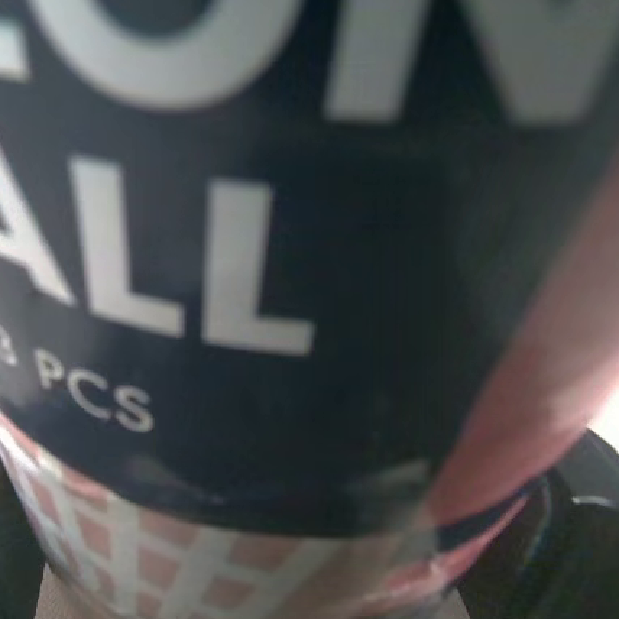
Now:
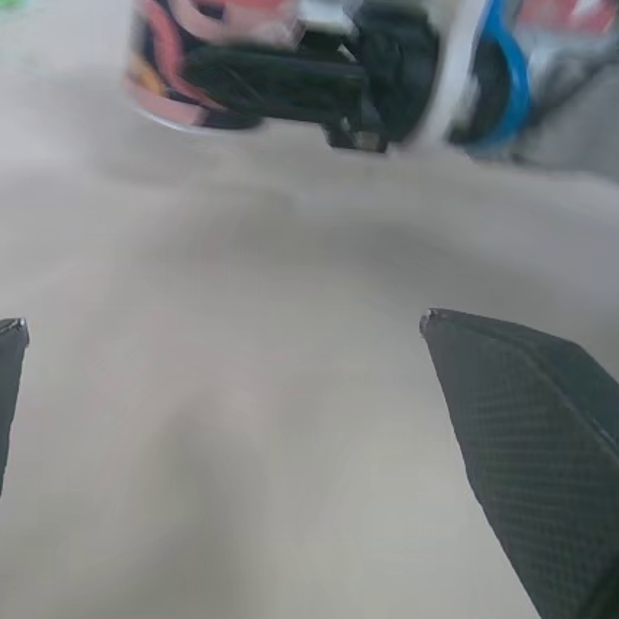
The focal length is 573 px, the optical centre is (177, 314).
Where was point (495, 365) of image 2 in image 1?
on the gripper
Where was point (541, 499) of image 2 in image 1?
on the gripper
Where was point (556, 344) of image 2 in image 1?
on the gripper
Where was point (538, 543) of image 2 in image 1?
on the gripper
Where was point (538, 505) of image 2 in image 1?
on the gripper
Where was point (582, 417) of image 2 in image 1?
on the gripper
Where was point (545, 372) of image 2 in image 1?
on the gripper
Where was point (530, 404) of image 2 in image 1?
on the gripper
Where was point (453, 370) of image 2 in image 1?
on the gripper
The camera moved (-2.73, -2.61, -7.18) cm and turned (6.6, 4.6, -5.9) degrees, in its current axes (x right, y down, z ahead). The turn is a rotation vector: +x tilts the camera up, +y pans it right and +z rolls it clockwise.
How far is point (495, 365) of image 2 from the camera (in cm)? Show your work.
Same point in image 1: it moves with the camera, so can't triangulate
Depth ≈ 8.1 cm
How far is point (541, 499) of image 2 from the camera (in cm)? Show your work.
Same point in image 1: it moves with the camera, so can't triangulate
Depth ≈ 7.0 cm
